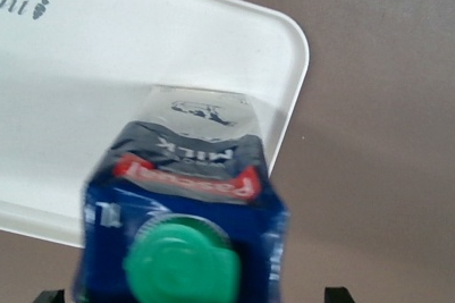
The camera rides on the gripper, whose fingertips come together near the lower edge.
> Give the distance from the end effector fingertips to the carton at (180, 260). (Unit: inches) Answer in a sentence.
The carton at (180, 260) is located 1.2 inches from the end effector's fingertips.
